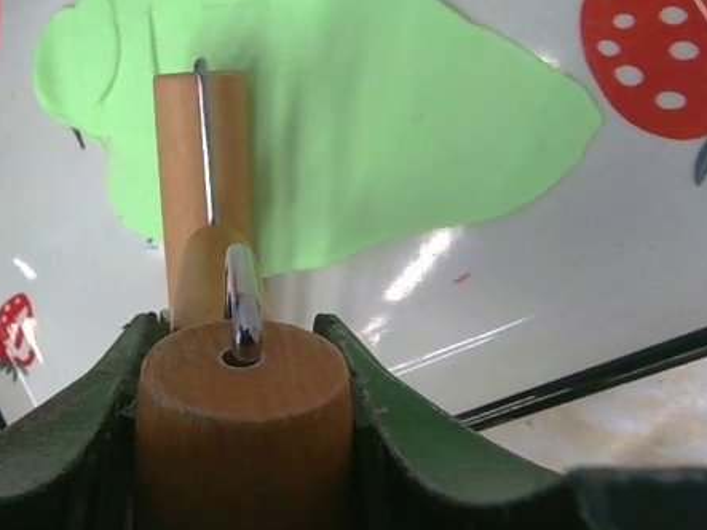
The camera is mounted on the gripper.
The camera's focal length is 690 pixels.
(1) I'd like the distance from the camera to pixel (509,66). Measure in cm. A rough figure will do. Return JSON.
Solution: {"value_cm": 20}
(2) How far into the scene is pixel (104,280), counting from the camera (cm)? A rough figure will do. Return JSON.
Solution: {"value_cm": 29}
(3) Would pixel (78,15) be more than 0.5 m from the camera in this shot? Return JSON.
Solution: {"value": false}
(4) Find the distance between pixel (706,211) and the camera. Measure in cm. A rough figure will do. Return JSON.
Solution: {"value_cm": 20}
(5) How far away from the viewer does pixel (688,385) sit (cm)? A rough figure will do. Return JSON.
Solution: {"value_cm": 21}
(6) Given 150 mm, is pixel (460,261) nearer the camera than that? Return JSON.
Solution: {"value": false}
